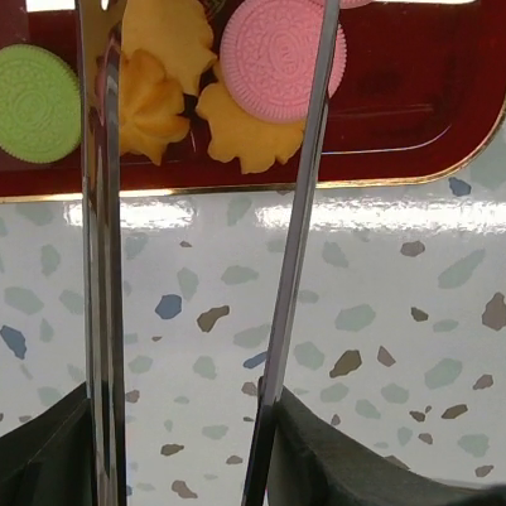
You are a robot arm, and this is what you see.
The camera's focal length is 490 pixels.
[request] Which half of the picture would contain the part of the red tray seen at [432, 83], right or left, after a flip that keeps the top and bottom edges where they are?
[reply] left
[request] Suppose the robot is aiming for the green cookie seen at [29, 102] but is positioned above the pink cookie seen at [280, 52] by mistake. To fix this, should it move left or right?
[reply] left
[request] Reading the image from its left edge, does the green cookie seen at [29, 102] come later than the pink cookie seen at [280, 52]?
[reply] no
